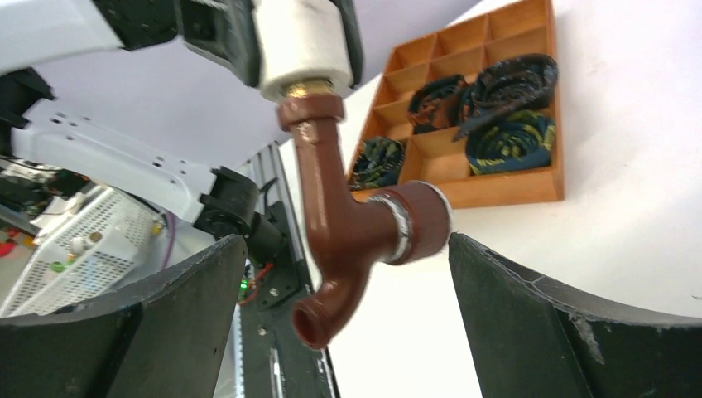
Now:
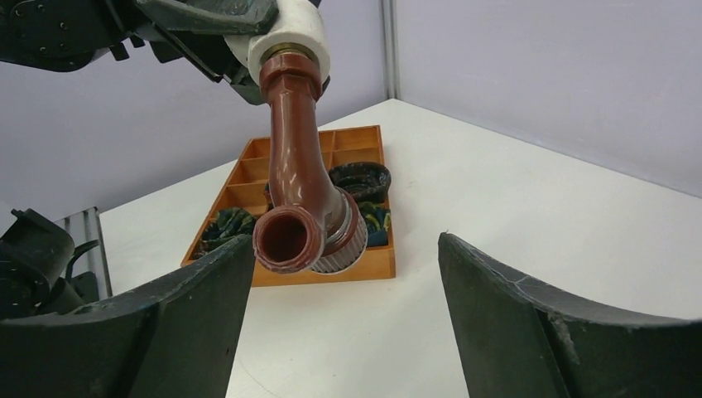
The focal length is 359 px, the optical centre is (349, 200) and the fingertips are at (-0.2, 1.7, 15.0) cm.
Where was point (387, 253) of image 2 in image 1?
[550, 175]
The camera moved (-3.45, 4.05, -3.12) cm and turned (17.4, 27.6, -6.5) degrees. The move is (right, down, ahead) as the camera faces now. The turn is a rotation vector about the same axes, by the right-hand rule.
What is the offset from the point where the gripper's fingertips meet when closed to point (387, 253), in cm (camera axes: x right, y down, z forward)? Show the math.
In image 1: (550, 175)
Lens distortion: small
Without the rotation = (550, 175) rotated by (-17.4, -27.6, 6.5) degrees = (357, 295)
Parallax in y = 295 - 253 = 42 px
Pixels from centre = 295 - 200 = 95 px
Depth = (focal length * move down - pixels from centre * move ahead) / parallax = (359 * 4.05 - 95 * (-3.12)) / 42 = (1453.95 - (-296.4)) / 42 = 1750.35 / 42 = 41.7 cm
Right of the camera = (x - centre x) * depth / focal length = (387 - 349) * 41.7 / 359 = 4.4 cm
Down from the camera = (y - centre y) * depth / focal length = (253 - 200) * 41.7 / 359 = 6.2 cm
Offset = (right, down, depth) - fingertips = (4.4, 6.2, 41.7) - (-0.2, 1.7, 15.0) = (4.6, 4.5, 26.7) cm
Would closing now pinch that exact spot? no
